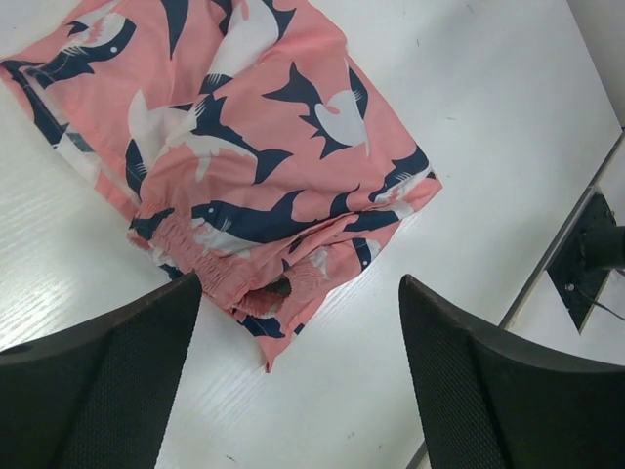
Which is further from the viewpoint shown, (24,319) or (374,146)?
(374,146)

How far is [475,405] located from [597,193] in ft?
2.265

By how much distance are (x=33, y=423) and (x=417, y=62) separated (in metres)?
0.478

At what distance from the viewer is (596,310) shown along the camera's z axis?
593 millimetres

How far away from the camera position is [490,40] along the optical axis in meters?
0.511

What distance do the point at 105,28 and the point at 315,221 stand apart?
21.0cm

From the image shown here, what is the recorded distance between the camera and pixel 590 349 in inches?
22.81

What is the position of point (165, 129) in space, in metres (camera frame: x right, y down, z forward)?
(-0.113, -0.084, 0.295)

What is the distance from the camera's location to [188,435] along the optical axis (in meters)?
0.302

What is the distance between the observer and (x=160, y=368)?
11.0cm

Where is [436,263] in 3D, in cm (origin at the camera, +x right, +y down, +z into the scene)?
(14.2, 2.9, 44.0)

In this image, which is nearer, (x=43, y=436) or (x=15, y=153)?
(x=43, y=436)

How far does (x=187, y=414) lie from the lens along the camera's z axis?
0.991 ft

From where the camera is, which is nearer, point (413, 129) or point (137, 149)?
point (137, 149)

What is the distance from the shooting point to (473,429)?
0.261 ft

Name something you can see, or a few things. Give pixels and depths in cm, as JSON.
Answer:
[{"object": "shorts", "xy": [244, 147], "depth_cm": 26.8}, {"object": "black mount", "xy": [586, 254], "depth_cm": 56.8}]

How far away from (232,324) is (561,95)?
59.9 cm

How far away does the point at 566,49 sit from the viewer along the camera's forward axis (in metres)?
0.603
